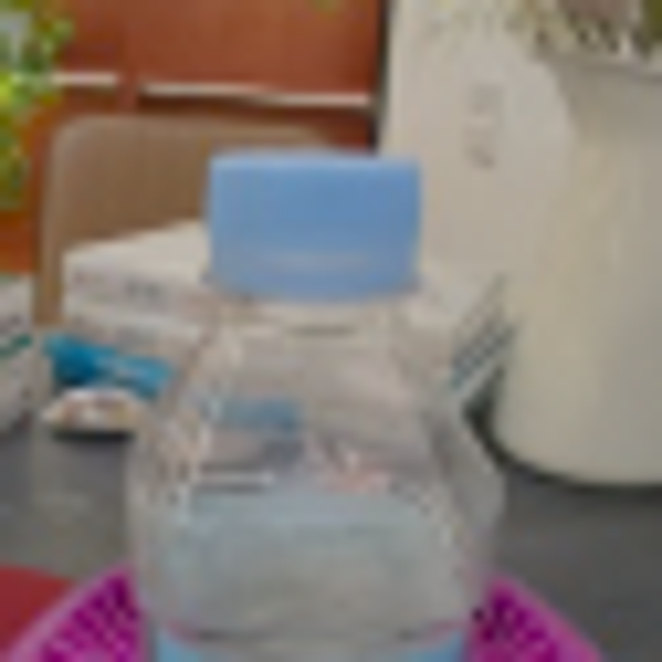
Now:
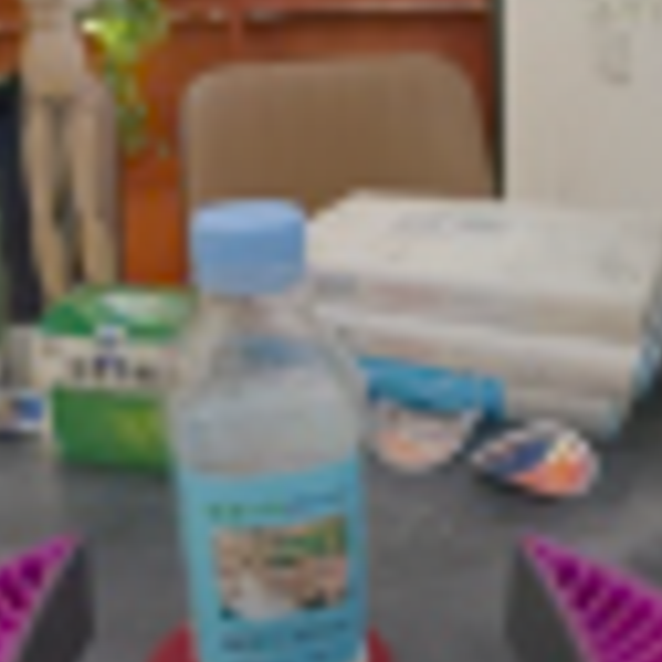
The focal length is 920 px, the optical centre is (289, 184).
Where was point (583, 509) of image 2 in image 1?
hidden
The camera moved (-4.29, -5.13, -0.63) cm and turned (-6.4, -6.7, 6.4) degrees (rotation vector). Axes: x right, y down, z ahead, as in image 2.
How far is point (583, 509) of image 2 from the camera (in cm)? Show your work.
Match in image 1: hidden, so can't triangulate
Depth ≈ 39.2 cm
